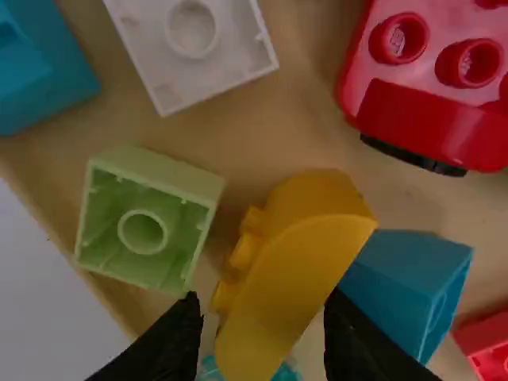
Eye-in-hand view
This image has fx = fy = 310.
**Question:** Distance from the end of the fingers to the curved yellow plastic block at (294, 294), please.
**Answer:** 0.9in

